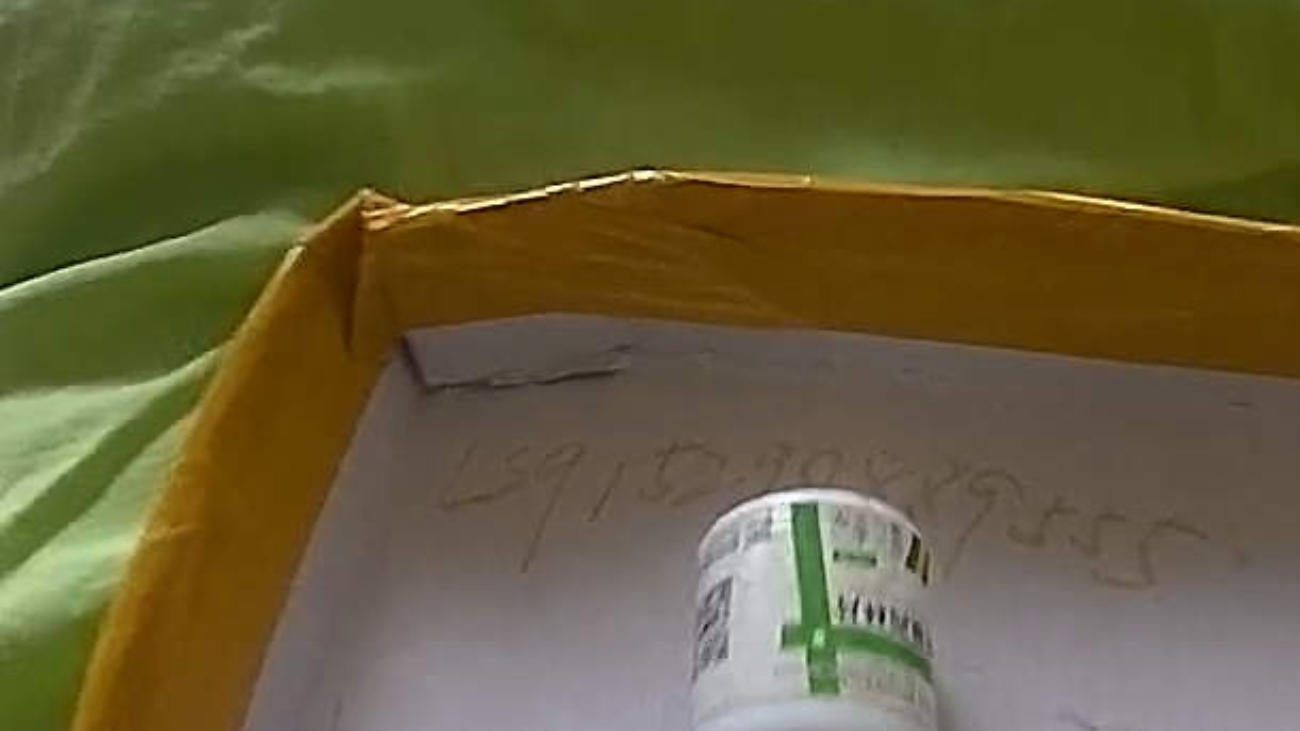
**Question:** I'm curious, is the green label wider than 1.2 cm?
**Answer:** Yes

**Question:** For the green label to reach the yellow-rimmed tray at (1102,258), which vertical direction in the image does it need to move?
**Answer:** up

**Question:** left or right: which way does the yellow-rimmed tray at (1102,258) go to reach the green label?
**Answer:** left

